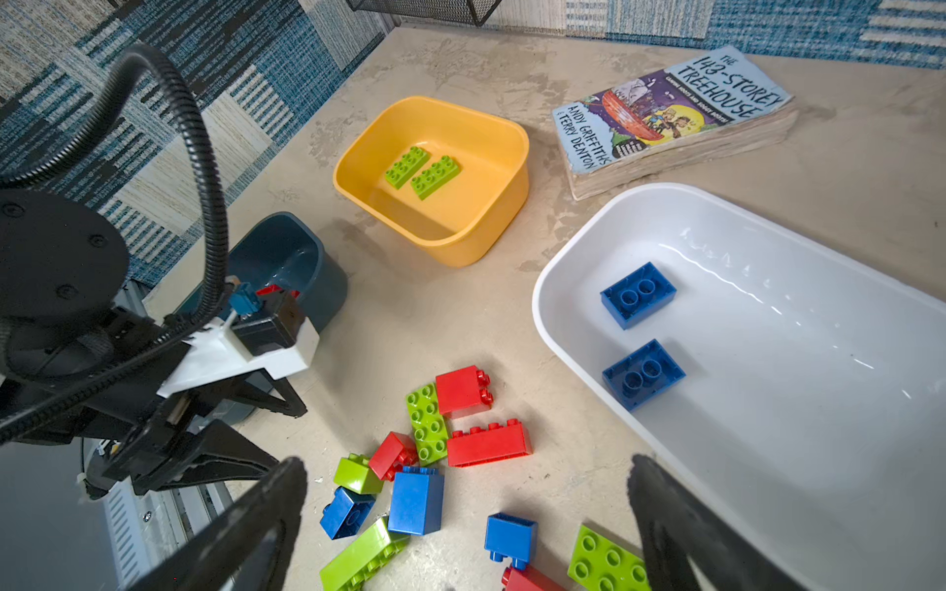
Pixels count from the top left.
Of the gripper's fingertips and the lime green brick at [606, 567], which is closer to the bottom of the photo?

The lime green brick at [606, 567] is nearer the bottom of the photo than the gripper's fingertips.

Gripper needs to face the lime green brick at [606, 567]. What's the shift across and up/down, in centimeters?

Just 9.5 centimetres to the right and 17.3 centimetres down.

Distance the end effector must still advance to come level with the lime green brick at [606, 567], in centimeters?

6.4 centimetres along the approach axis.

